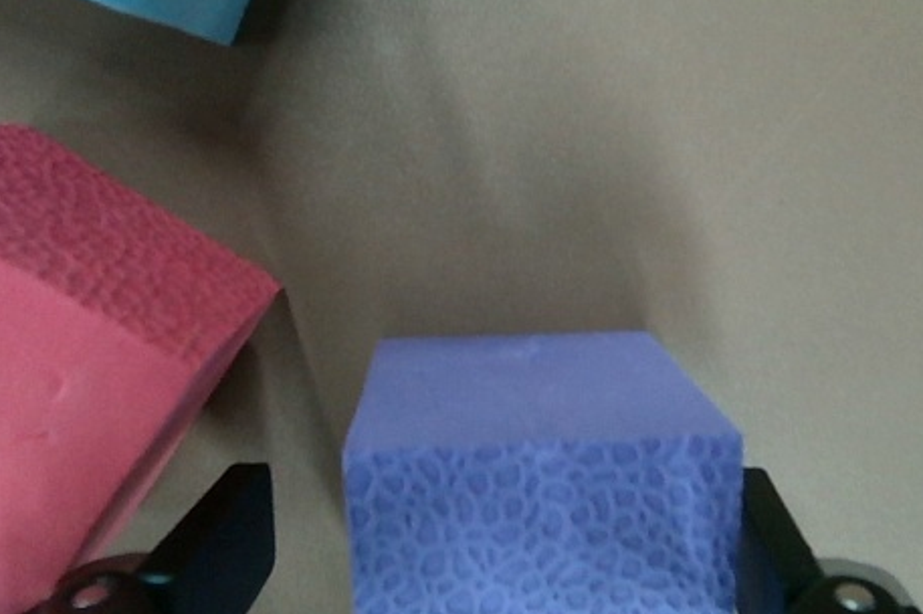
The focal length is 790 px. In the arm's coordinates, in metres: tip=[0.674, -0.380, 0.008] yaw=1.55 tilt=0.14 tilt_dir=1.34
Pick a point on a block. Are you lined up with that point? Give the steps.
Block: at (544, 485)
Where the gripper would land: (498, 512)
Error right in the image ≈ 0.004 m
Error up in the image ≈ 0.028 m
Image right, in the arm's axes = (cos(yaw), sin(yaw)) = (cos(1.55), sin(1.55)) = (0.021, 1.000)
Image up, in the arm's axes = (-sin(yaw), cos(yaw)) = (-1.000, 0.021)
Move = error right · image right + error up · image up = 0.004 · (0.021, 1.000) + 0.028 · (-1.000, 0.021) = (-0.028, 0.005) m
Target = tip + move = (0.674, -0.380) + (-0.028, 0.005) = (0.646, -0.375) m
Distance to move = √((-0.028)² + 0.005²) = 0.028 m
Lined up (within 0.02 m)? 0.028 ≥ 0.02, so no
